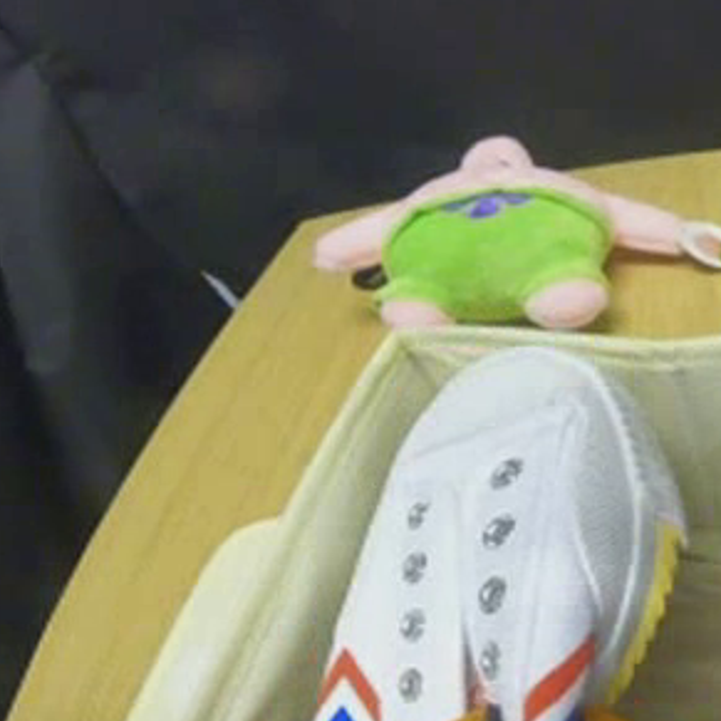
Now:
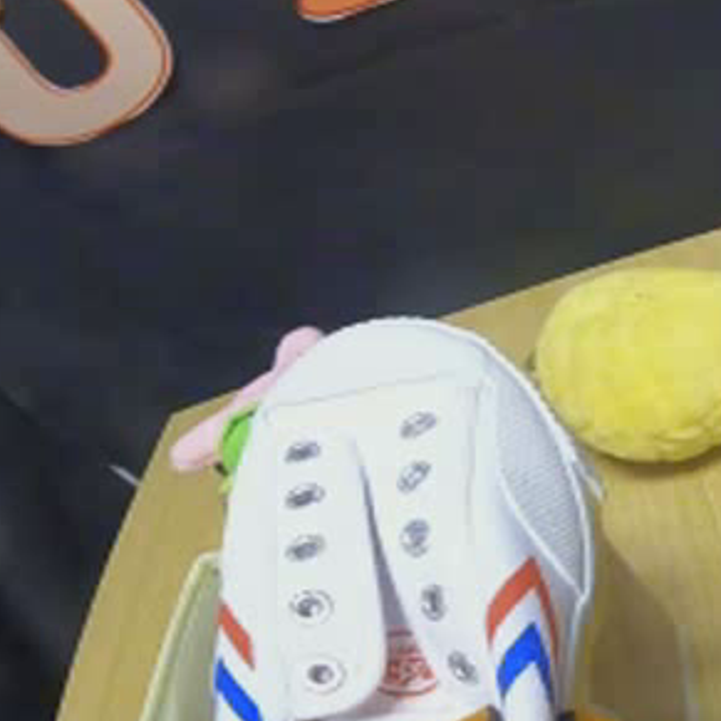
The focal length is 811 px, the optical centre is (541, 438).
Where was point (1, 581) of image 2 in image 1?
[51, 387]
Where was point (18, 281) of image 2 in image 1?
[167, 47]
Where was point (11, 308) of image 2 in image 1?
[151, 77]
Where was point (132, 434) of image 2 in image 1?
[246, 247]
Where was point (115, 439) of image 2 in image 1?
[223, 253]
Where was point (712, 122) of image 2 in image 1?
out of view
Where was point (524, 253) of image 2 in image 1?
out of view
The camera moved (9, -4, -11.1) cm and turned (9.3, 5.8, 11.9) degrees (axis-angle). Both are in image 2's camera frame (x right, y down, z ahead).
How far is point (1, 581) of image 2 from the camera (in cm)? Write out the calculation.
Match in image 1: (51, 387)
Lens distortion: too large to triangulate
Depth by eye ≈ 91.2 cm
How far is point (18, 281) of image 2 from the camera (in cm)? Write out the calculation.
Match in image 1: (167, 47)
Lens distortion: too large to triangulate
Depth by eye ≈ 81.2 cm
